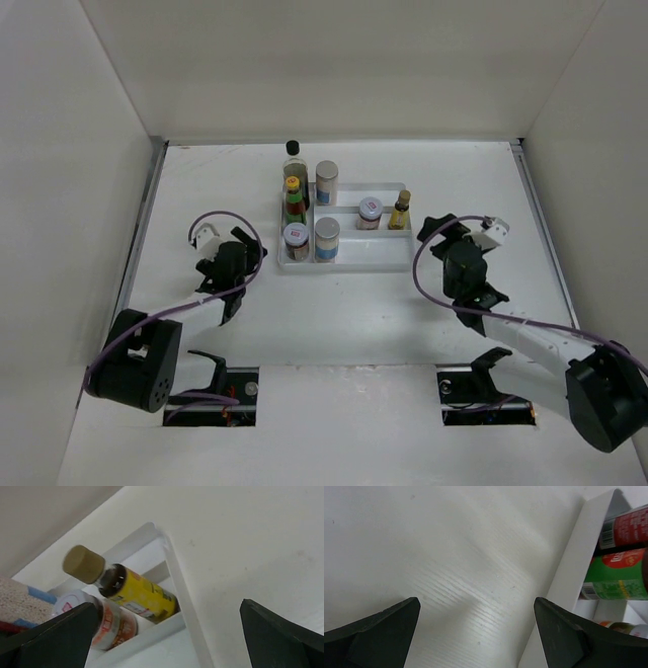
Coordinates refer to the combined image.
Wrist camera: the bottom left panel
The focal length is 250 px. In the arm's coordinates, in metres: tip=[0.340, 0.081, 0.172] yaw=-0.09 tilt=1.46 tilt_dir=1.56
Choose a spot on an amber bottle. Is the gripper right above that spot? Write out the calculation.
Amber bottle: pixel (130, 588)
Where the gripper would land: (253, 657)
Gap right in the image ~ -0.082 m
Gap up in the image ~ 0.060 m
Image right, in the arm's axes = (cos(yaw), sin(yaw)) = (cos(-0.09), sin(-0.09)) = (0.996, -0.090)
Image up, in the arm's axes = (-sin(yaw), cos(yaw)) = (0.090, 0.996)
Move = gap right * image right + gap up * image up = -0.082 * (0.996, -0.090) + 0.060 * (0.090, 0.996) = (-0.076, 0.067) m
New position = tip + move = (0.340, 0.081) + (-0.076, 0.067) = (0.264, 0.148) m
Length of the move = sqrt((-0.076)**2 + 0.067**2) = 0.101 m
Lined up (within 0.02 m)? 0.101 >= 0.02, so no
